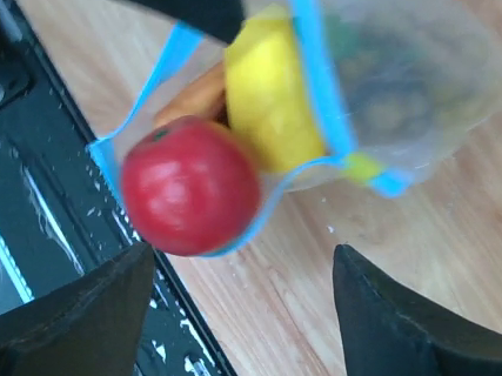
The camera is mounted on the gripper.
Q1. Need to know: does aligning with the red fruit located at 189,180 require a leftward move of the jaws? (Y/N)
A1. Y

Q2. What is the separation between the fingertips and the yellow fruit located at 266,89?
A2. The separation between the fingertips and the yellow fruit located at 266,89 measures 15.2 centimeters.

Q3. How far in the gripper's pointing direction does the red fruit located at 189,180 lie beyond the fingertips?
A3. The axial distance from the jaws to the red fruit located at 189,180 is 7.9 centimeters.

